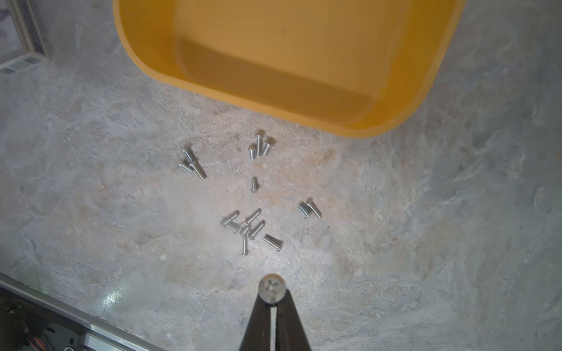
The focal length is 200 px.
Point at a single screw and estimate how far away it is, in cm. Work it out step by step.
Position in the image: (272, 291)
Edges: (259, 282), (284, 295)
Size in pixels = sqrt((284 - 259)^2 + (295 - 282)^2) = 28 px
Physical size: about 1.2 cm
Distance = focal length * physical size / size in pixels = 200 * 1.2 / 28 = 8.6 cm
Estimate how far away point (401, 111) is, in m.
0.15
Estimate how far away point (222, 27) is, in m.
0.20
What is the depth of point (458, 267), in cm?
22.0
